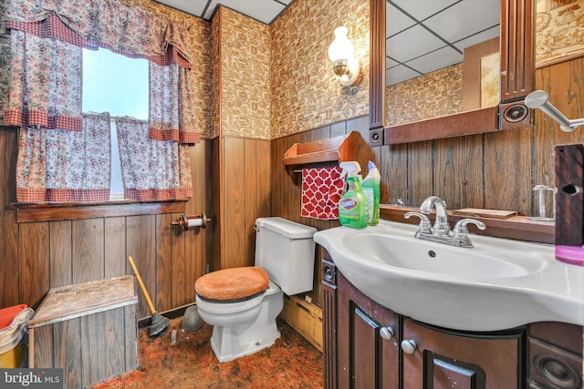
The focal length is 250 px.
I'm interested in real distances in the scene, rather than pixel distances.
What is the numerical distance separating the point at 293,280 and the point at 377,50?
53.1 inches

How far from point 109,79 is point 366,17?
1729 millimetres

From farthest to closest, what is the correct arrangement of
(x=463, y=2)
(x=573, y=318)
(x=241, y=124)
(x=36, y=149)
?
(x=241, y=124), (x=36, y=149), (x=463, y=2), (x=573, y=318)

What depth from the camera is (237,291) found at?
4.66 ft

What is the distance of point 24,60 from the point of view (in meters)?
1.44

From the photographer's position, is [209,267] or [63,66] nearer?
[63,66]

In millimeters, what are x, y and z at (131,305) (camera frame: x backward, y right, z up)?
(-1478, -935, -650)

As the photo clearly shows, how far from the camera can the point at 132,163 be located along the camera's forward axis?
1793 millimetres

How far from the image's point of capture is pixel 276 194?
2109mm

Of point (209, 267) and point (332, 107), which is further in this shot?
point (209, 267)

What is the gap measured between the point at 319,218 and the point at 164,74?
1559mm

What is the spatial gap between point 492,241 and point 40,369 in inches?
81.7

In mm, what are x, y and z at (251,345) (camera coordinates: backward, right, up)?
(-1627, -261, -974)

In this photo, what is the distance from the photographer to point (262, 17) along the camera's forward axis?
207cm

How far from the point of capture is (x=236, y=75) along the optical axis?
2.02m

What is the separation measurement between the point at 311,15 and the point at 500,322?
6.32ft

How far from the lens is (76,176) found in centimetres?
162

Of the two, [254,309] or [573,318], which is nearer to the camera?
[573,318]

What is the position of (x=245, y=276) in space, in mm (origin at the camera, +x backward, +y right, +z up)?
(-1602, -297, -520)

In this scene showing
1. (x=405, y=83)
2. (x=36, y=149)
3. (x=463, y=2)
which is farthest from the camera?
(x=36, y=149)

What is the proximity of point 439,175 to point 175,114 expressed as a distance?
1.79 metres

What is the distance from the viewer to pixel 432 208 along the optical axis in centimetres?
82

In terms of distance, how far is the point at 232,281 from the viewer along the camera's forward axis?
4.98 ft
